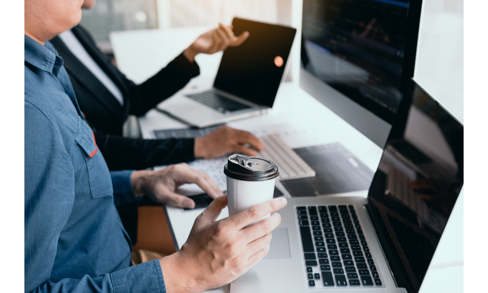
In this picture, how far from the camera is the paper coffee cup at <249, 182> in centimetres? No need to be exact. 83cm.
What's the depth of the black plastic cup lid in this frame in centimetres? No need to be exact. 83cm.
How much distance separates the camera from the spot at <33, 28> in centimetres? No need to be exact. 93cm.
